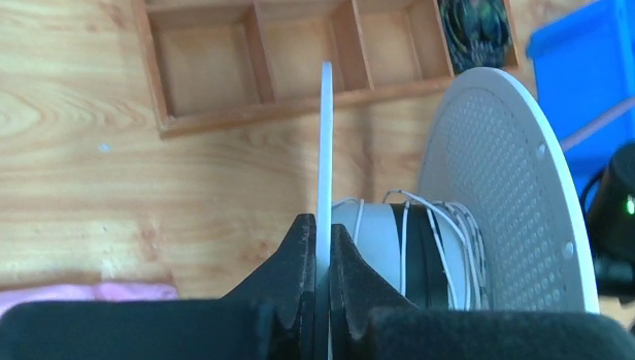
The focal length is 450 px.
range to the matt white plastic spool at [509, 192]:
0.144 m
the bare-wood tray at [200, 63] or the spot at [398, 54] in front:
the bare-wood tray at [200, 63]
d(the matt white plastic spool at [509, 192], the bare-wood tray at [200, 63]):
0.295 m
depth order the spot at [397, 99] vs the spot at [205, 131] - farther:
the spot at [397, 99]
